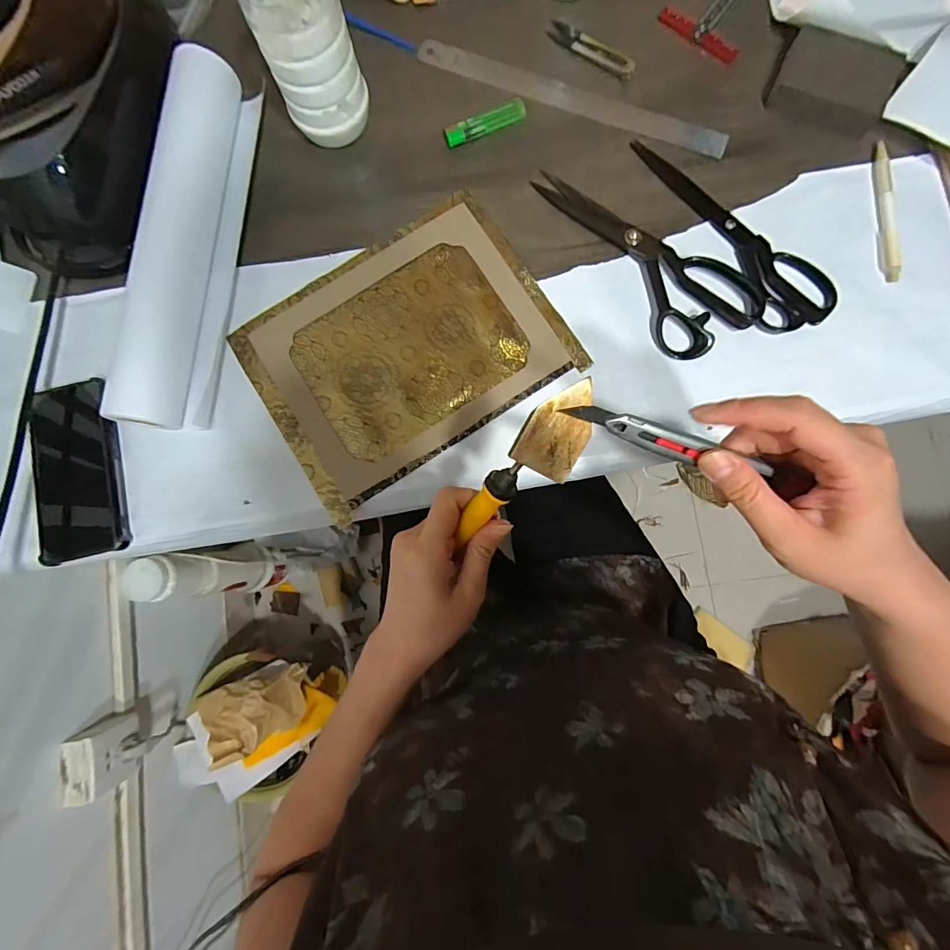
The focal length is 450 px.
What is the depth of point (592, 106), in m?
0.45
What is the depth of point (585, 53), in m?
0.45
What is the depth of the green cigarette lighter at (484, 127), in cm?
44.9
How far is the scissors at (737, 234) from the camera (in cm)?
42.8
